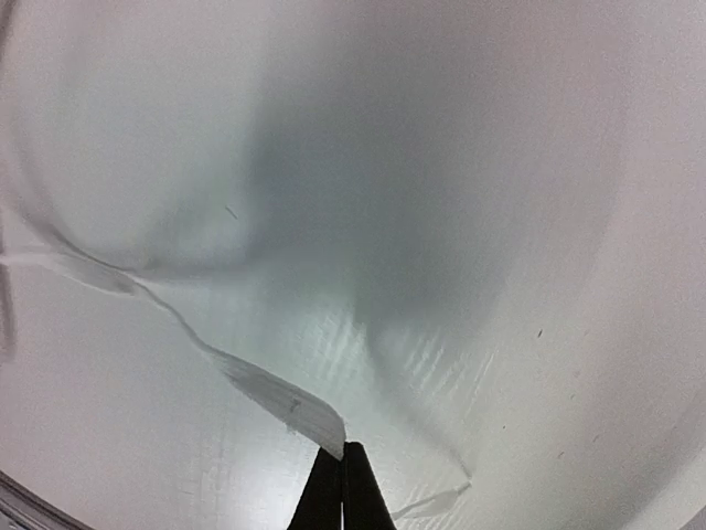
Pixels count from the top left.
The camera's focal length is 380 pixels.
[request] The point at (547, 404) is how far from the camera? In meters, please. A rough figure will do.
[reply] 0.13 m
[request] How far does the point at (589, 451) sit from the point at (471, 193)? In meters, please. A rough figure will do.
[reply] 0.14 m
[request] Which of the point at (549, 39) and the point at (589, 451) is the camera farther from?
[reply] the point at (589, 451)
[request] Is the point at (399, 231) or is the point at (78, 438) the farther one from the camera?
[reply] the point at (78, 438)
[request] Camera-wise, the point at (423, 398) or the point at (471, 193), which is closer?
[reply] the point at (471, 193)
